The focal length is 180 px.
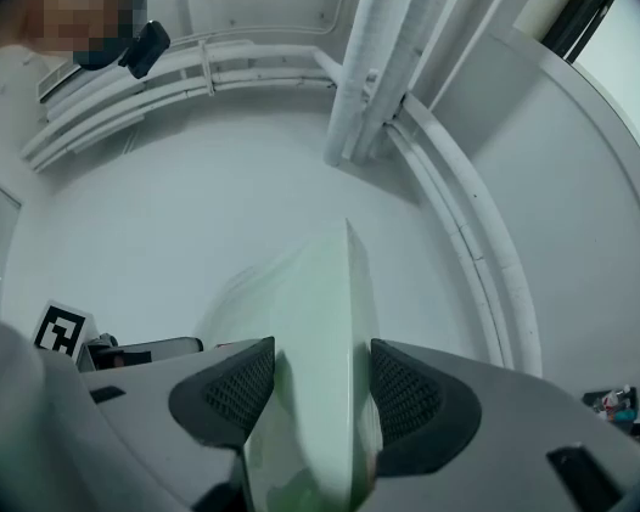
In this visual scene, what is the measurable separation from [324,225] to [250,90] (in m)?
1.602

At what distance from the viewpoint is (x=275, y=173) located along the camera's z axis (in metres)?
1.025

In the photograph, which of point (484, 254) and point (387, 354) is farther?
point (484, 254)

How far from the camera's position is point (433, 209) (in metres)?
1.006

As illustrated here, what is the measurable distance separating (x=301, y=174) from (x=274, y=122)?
1.919 feet

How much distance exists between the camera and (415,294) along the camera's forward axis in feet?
2.995

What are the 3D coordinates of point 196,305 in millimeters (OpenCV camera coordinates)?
(-559, 227, 729)

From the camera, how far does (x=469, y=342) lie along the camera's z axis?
862 mm

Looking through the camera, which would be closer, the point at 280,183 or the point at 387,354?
the point at 387,354

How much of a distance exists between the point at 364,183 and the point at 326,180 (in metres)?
0.247

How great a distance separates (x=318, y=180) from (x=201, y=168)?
29.11 inches

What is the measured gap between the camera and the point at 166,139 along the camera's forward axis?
1.015m

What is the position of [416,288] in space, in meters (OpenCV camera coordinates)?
(0.527, 0.180, 0.924)

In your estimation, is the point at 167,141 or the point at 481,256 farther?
the point at 167,141

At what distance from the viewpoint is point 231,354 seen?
72 millimetres

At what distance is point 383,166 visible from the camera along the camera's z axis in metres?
1.199

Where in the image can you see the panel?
(314,395)

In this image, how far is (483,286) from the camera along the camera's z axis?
2.018 ft
